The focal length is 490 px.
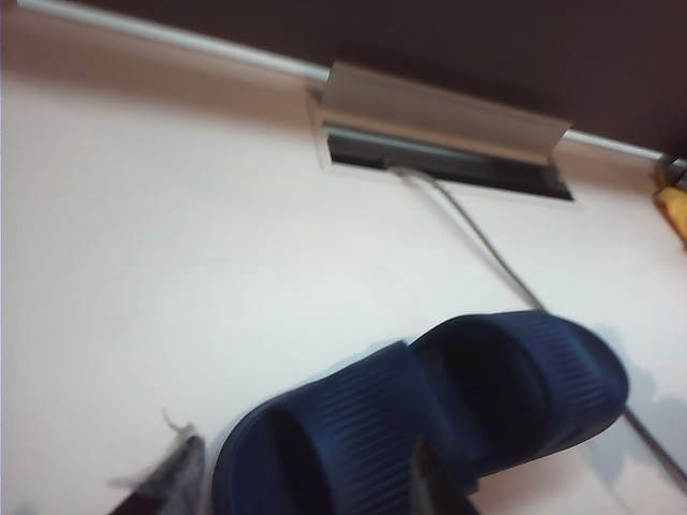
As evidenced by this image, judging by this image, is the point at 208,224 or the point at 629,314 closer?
the point at 208,224

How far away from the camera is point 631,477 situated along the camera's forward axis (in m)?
0.45

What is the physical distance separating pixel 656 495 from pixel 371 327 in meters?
0.31

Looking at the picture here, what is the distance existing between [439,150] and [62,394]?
48.3 cm

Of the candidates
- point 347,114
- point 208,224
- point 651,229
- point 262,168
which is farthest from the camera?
point 651,229

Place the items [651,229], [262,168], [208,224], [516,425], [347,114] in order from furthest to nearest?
[651,229] → [347,114] → [262,168] → [208,224] → [516,425]

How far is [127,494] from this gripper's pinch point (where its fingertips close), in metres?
0.25

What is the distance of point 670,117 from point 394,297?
0.58 metres

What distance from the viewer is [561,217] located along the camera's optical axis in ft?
2.13

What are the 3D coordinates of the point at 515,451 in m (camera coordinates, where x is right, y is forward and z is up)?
(0.110, 0.329, -0.129)

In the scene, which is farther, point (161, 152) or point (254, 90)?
point (254, 90)

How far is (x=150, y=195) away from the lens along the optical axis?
409 mm

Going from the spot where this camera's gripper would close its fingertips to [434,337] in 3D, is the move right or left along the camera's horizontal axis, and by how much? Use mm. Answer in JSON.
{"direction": "right", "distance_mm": 69}

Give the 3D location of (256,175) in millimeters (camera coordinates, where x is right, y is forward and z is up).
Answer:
(-93, 469, 80)

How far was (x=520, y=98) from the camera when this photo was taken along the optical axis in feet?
2.15

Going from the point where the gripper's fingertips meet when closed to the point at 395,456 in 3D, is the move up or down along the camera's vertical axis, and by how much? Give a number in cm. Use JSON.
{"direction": "down", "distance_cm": 8.2}

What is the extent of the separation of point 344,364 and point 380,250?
0.435 ft

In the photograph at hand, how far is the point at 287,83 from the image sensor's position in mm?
569

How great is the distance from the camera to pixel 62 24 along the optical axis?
47.5cm

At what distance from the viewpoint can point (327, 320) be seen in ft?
1.35

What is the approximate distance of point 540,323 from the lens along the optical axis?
1.230 ft

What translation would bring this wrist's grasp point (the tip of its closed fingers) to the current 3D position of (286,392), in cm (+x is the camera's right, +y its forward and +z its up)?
(-4.0, 26.6, -6.1)

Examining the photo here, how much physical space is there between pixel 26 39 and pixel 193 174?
0.20 metres

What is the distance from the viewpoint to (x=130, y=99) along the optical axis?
0.46m

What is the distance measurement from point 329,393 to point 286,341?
0.257 ft

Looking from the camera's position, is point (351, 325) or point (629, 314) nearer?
point (351, 325)

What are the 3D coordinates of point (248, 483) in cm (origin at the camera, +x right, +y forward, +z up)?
(-6.2, 29.4, -13.5)
